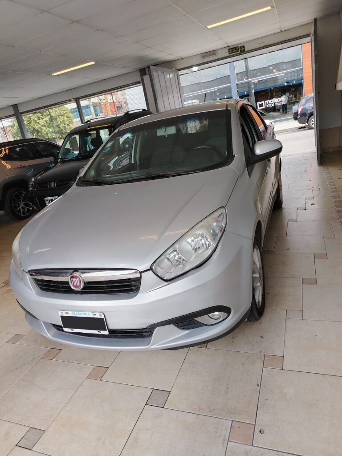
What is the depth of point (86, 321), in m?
1.696
